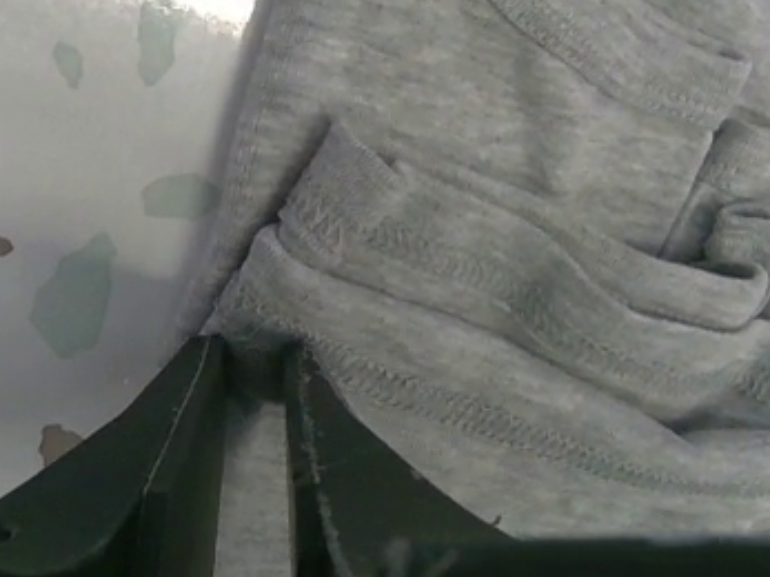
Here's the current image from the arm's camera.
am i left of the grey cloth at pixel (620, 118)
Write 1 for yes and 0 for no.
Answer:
1
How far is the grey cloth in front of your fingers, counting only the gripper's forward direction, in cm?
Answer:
4.6 cm
